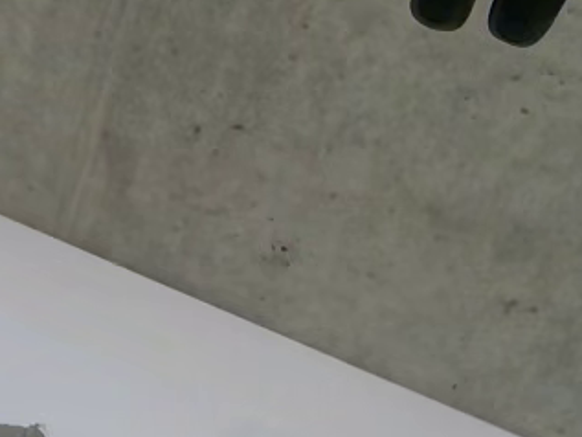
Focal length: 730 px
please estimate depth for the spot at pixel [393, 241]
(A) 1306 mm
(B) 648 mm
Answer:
(B)
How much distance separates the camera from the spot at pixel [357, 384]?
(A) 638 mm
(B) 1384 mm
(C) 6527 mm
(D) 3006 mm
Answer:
(A)
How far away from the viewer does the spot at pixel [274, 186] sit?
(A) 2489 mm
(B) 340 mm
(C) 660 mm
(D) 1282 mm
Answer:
(C)
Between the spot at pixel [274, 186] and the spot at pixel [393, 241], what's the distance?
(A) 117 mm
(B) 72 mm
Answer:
(A)
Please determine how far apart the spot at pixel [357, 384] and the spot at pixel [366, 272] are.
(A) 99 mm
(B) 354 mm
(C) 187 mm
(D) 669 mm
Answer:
(A)
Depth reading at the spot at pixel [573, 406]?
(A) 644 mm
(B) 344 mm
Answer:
(A)
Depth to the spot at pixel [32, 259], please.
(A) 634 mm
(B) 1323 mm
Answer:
(A)
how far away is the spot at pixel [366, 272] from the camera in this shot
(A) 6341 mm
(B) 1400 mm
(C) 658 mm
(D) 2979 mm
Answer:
(C)
